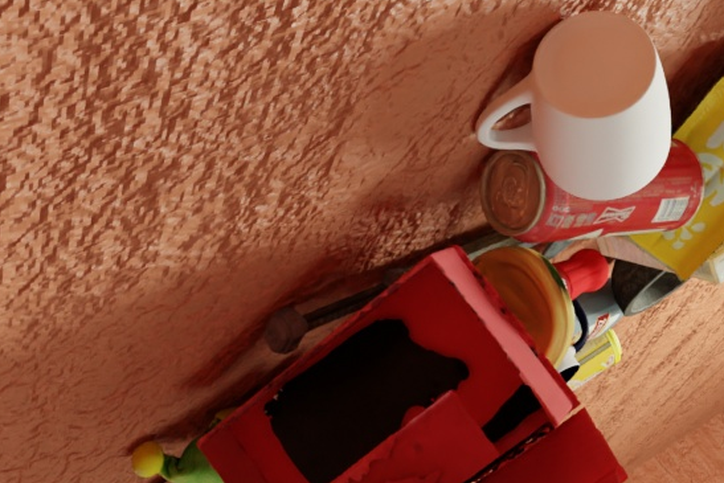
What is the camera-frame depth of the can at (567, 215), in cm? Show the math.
Edges: (481, 199), (703, 186)
Actual size across the line of sight ≈ 14.9 cm
Size in pixels = √((703 - 481)² + (199 - 186)²) = 222 px
Focal length ≈ 1210 px
Distance = focal length · actual size / size in pixels = 1210 · 14.9 / 222 = 81.2 cm
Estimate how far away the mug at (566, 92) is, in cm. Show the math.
Edges: (652, 42), (545, 174)
Actual size across the line of sight ≈ 9.7 cm
Size in pixels = √((652 - 545)² + (174 - 42)²) = 170 px
Distance = focal length · actual size / size in pixels = 1210 · 9.7 / 170 = 69.0 cm
